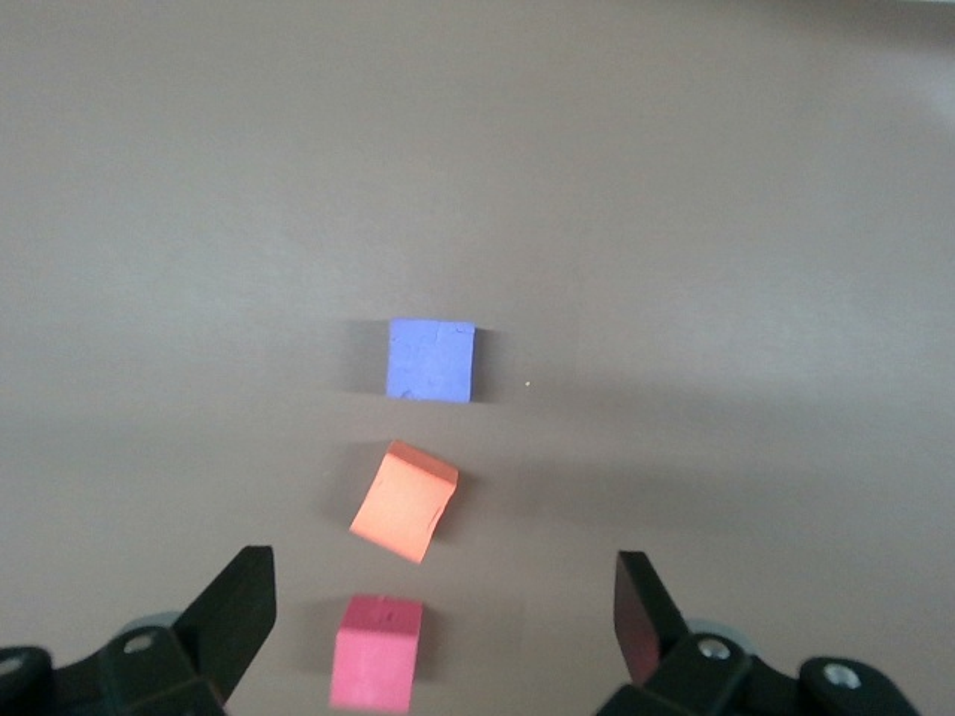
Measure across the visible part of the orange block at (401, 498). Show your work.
True span ≈ 5.6 cm
Endpoints: (372, 484), (439, 516)
Span in the image = sqrt((439 - 372)^2 + (516 - 484)^2) = 74 px
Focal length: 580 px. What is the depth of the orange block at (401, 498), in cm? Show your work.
Distance from the camera = focal length * true span / span in the image = 580 * 5.6 / 74 = 43.9 cm
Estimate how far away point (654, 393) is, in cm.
48.8
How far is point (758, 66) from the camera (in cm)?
48.0
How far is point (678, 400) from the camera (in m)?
0.490
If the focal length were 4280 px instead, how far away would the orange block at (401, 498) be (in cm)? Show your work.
Distance from the camera = focal length * true span / span in the image = 4280 * 5.6 / 74 = 323.9 cm
